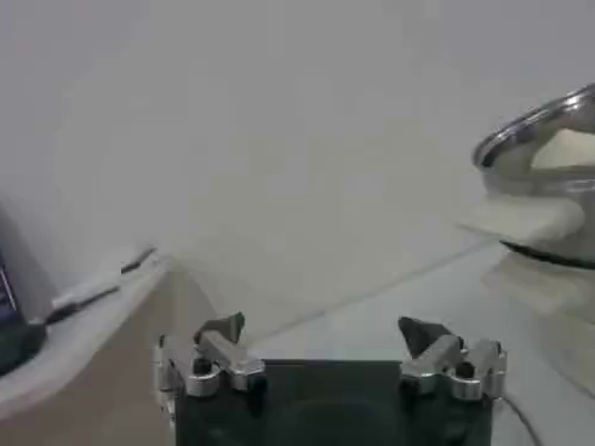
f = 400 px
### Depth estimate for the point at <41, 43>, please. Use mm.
approximately 591 mm

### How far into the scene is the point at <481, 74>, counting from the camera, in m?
approximately 0.600 m

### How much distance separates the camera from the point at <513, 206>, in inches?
approximately 11.5 in

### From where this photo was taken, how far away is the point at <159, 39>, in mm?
approximately 588 mm

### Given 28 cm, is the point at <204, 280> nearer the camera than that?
no

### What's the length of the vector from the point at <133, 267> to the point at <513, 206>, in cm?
approximately 52.8 cm

